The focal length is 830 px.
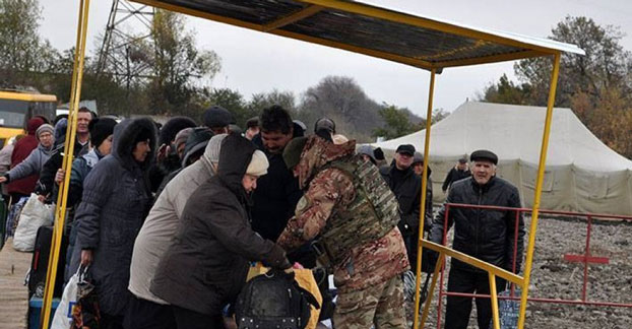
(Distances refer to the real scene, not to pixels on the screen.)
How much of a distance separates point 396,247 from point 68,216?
9.14ft

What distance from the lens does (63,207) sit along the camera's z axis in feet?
15.2

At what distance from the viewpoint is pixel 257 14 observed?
5410 mm

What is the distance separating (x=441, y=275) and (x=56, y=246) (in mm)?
3659

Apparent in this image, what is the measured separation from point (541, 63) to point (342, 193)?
39.7m

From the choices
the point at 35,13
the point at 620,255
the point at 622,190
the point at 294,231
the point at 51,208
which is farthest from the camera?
the point at 35,13

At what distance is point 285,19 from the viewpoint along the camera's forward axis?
17.5 feet

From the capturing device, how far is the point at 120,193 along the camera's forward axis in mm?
5293

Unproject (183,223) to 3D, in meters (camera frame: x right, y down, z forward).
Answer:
(-0.68, 0.31, 4.28)

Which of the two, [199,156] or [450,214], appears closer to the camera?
[199,156]

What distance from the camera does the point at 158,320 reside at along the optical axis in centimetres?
484

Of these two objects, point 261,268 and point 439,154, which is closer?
point 261,268

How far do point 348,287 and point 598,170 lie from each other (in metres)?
26.2

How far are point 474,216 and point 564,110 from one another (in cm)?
2512

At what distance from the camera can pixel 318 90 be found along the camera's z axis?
86.6 ft

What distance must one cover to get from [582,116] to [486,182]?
43058mm

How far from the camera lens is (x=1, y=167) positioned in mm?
11547

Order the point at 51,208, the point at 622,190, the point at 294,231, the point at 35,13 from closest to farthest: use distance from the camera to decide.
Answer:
the point at 294,231 < the point at 51,208 < the point at 622,190 < the point at 35,13

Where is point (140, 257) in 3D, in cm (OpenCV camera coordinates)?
(-98, 52, 465)

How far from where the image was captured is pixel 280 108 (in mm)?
5367

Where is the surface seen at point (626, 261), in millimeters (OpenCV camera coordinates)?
(6571, 2054, 17625)

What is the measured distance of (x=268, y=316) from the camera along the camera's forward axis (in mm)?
4258

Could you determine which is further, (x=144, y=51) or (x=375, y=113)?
(x=375, y=113)
